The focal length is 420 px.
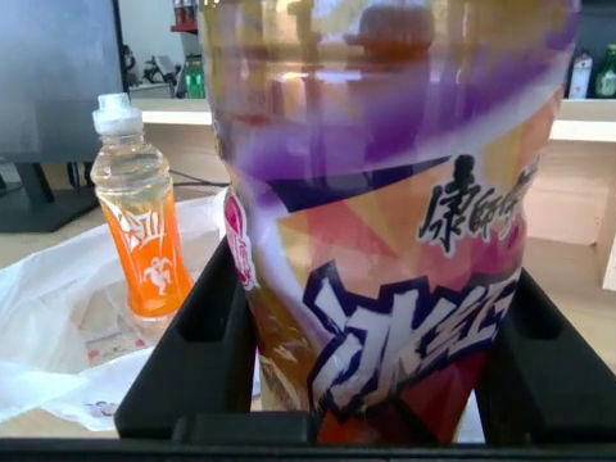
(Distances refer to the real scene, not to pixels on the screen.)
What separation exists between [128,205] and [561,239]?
50.1 cm

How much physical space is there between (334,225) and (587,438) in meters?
0.050

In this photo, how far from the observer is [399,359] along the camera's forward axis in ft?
0.243

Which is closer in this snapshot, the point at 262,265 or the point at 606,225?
the point at 262,265

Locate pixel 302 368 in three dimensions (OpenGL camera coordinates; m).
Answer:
(-0.001, -0.027, -0.081)

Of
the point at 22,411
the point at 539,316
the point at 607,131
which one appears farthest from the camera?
the point at 607,131

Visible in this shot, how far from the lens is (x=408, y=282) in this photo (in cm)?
6.7

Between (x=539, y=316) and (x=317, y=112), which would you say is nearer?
(x=317, y=112)

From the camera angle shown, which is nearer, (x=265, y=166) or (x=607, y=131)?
(x=265, y=166)

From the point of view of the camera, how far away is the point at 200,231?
1.648 ft

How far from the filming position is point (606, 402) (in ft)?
0.208

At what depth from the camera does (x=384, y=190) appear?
60 millimetres

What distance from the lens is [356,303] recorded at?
6.9cm

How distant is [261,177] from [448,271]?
3.4 centimetres

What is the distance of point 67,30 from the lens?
25.86 inches

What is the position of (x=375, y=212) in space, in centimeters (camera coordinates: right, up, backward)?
(1.0, 0.3, -6.2)

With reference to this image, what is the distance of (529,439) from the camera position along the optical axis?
6.6 cm

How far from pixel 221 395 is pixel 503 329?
0.054 metres

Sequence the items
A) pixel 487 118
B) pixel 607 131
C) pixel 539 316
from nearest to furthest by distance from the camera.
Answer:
1. pixel 487 118
2. pixel 539 316
3. pixel 607 131

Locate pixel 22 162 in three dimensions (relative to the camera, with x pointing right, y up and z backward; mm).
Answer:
(-480, 116, -723)

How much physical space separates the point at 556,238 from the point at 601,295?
12.5 centimetres

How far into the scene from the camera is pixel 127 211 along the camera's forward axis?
15.00 inches
